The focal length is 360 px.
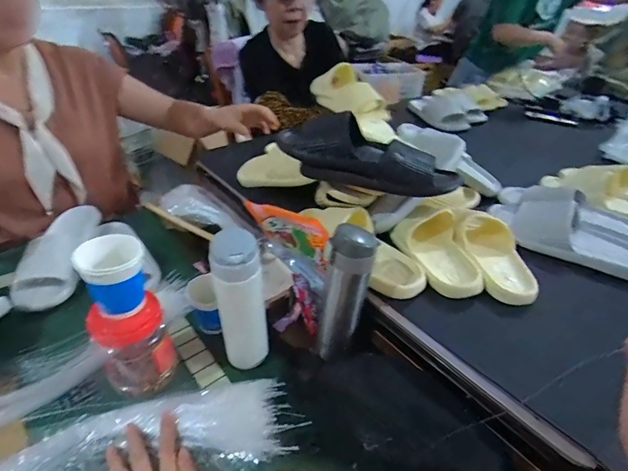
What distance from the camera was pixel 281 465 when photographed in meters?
0.431

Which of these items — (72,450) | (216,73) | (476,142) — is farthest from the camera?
(216,73)

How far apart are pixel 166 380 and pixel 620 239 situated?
81.0cm

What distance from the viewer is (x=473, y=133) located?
3.950 ft

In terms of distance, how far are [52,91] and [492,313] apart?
0.999 meters

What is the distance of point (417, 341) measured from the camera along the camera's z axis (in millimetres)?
507

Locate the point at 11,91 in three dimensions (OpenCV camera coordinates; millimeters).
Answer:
(-626, -297, 741)

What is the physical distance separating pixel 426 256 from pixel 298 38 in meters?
0.947

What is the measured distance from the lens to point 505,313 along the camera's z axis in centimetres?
53.8

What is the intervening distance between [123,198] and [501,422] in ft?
3.174

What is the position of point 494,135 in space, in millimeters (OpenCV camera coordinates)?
(594, -329, 1180)

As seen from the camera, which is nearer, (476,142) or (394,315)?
(394,315)

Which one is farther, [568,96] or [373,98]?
[568,96]

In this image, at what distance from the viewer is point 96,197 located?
0.918 metres

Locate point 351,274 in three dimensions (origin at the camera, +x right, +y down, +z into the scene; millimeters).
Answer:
(51, 52, 486)

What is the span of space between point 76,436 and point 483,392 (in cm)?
51.8

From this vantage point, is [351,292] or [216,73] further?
[216,73]

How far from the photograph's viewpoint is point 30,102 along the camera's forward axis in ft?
2.502

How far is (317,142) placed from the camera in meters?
0.608

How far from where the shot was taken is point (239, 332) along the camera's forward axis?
20.17 inches

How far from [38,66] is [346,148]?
72.0cm

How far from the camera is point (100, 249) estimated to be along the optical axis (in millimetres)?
428

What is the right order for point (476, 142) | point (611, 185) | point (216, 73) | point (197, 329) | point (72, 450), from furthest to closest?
point (216, 73) → point (476, 142) → point (611, 185) → point (197, 329) → point (72, 450)
